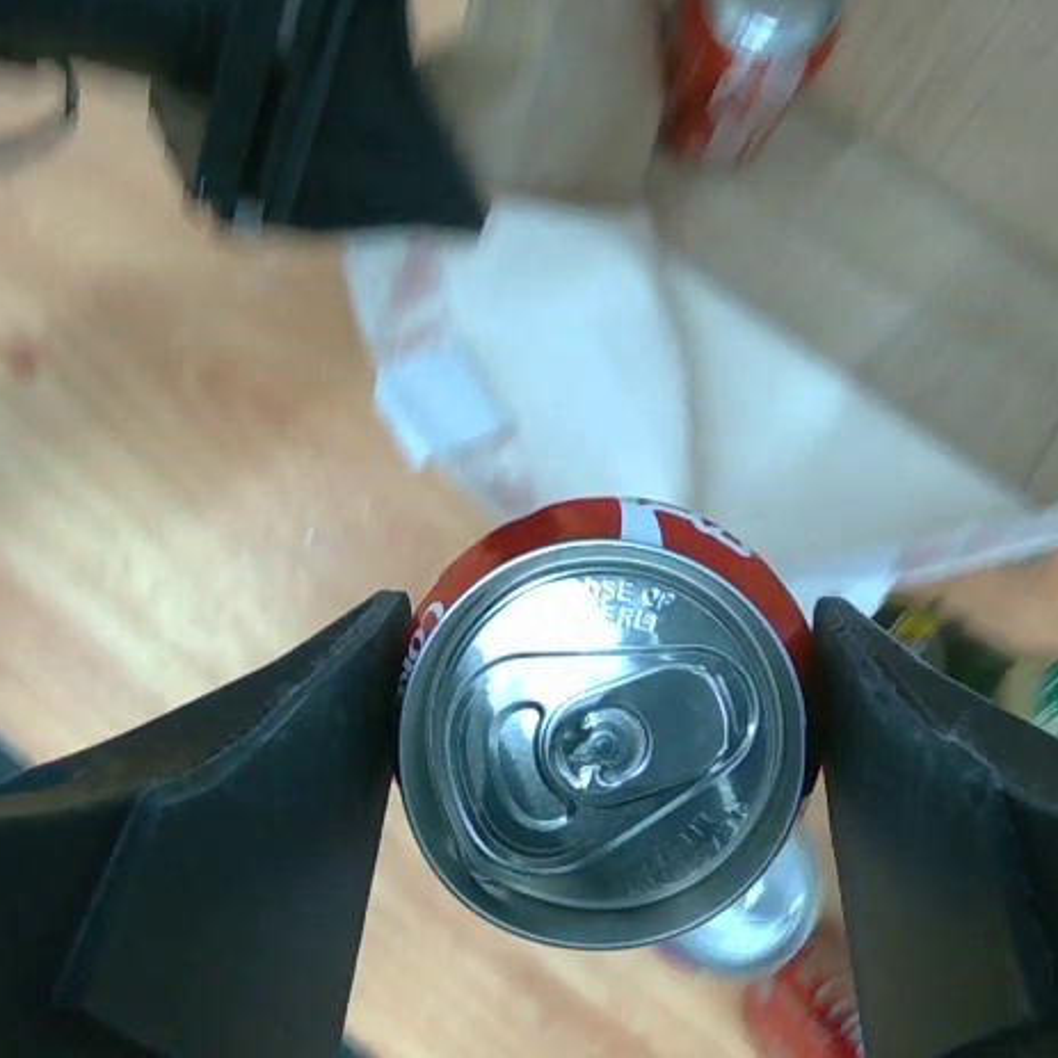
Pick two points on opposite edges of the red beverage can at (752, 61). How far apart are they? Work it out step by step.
True size ≈ 6.2 cm
Opposite edges: (669, 55), (821, 66)
Size in pixels = √((821 − 669)² + (66 − 55)²) = 152 px
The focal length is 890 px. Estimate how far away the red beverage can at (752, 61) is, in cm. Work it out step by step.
Depth = focal length × true size ÷ size in pixels = 890 × 6.2 ÷ 152 = 36.3 cm
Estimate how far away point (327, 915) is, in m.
0.10
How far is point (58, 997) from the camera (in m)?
0.06
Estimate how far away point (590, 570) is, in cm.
11.6
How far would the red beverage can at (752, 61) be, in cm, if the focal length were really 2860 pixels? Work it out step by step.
Depth = focal length × true size ÷ size in pixels = 2860 × 6.2 ÷ 152 = 116.7 cm
